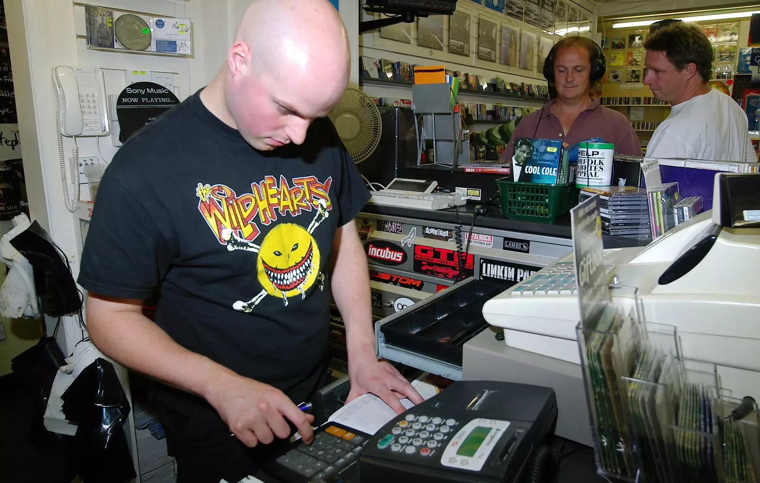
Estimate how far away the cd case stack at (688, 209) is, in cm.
109.5
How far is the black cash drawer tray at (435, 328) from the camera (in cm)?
112.6
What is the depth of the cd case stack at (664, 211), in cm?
110.3
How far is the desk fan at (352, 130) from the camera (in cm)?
211.7
